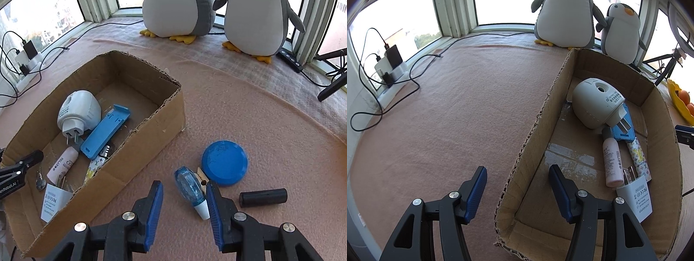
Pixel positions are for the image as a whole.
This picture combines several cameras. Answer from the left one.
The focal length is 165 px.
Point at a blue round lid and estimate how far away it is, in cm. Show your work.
Position in the image: (224, 161)
Edge pixels: (210, 144), (239, 180)
Span in the image = √((239 - 210)² + (180 - 144)²) = 46 px
True span ≈ 4.9 cm
Distance from the camera = focal length × true span / span in the image = 165 × 4.9 / 46 = 17.6 cm
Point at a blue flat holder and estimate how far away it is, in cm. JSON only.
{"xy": [105, 131], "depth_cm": 18.5}
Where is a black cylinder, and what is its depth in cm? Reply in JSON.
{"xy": [262, 197], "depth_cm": 14.3}
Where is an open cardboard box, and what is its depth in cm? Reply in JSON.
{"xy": [141, 159], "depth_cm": 15.8}
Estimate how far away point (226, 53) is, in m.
0.280
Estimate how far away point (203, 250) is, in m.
0.136
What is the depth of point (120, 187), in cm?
15.7
